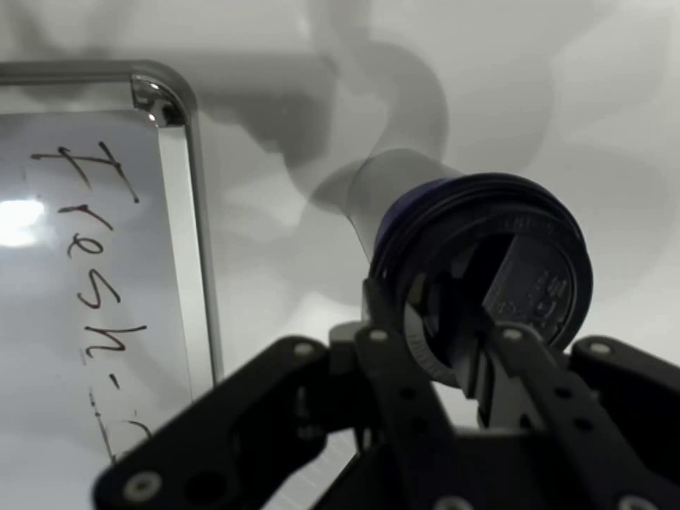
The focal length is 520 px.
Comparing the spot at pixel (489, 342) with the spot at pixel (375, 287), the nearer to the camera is the spot at pixel (489, 342).
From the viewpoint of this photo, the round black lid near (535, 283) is 18 cm away.
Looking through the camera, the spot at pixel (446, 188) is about 18 cm away.
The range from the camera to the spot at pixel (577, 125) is 27 cm.
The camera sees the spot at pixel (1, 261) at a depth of 22 cm.
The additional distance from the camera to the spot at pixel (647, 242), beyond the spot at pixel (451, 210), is 15 cm.
